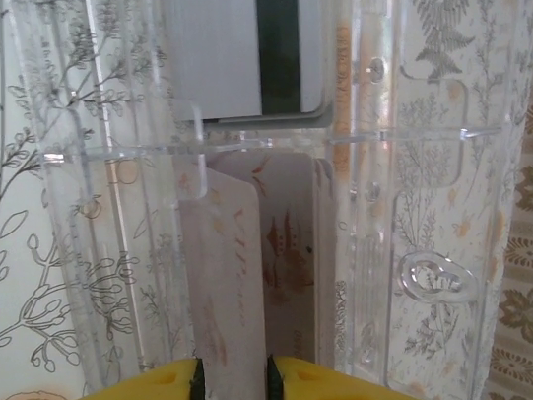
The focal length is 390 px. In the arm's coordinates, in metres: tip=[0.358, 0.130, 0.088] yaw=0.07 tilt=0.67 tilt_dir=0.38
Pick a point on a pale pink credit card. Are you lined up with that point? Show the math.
Pale pink credit card: pixel (230, 289)
Spot straight below the gripper: (119, 285)
Offset right in the picture ≈ 0.009 m
Offset up in the picture ≈ 0.016 m
Picture right, in the arm's axes = (cos(yaw), sin(yaw)) = (cos(0.07), sin(0.07)) = (0.998, 0.070)
Picture up, in the arm's axes = (-sin(yaw), cos(yaw)) = (-0.070, 0.998)
Move = offset right × picture right + offset up × picture up = 0.009 × (0.998, 0.070) + 0.016 × (-0.070, 0.998) = (0.008, 0.017) m
New position = tip + move = (0.358, 0.130) + (0.008, 0.017) = (0.366, 0.147) m
Distance to move = √(0.008² + 0.017²) = 0.019 m
Lined up (within 0.02 m)? 0.019 < 0.02, so yes
